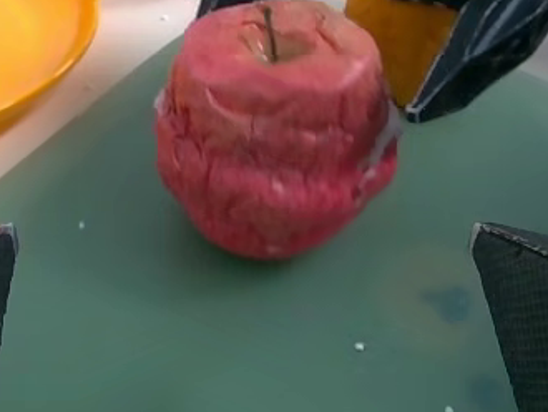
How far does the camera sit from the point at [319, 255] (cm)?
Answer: around 21.9 cm
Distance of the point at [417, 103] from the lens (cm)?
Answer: around 17.3 cm
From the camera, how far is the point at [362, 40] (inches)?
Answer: around 7.4 in
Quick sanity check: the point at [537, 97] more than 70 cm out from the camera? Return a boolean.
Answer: false
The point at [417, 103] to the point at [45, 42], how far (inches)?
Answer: around 7.4 in
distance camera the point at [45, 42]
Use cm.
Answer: around 28.7 cm
